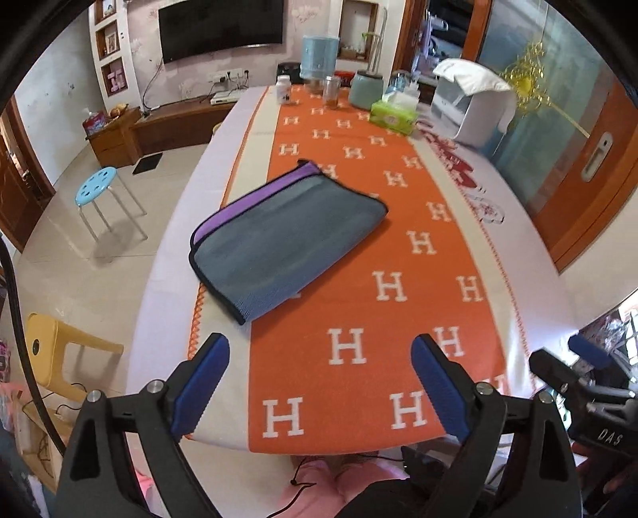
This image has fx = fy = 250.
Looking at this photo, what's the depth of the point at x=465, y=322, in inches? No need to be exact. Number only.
13
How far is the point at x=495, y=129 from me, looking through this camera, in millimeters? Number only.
572
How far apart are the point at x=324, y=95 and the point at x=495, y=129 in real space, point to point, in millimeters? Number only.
601
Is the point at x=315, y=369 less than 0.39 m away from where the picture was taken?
yep
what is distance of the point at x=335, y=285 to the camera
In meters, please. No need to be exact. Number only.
0.34
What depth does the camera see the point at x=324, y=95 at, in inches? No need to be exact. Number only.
26
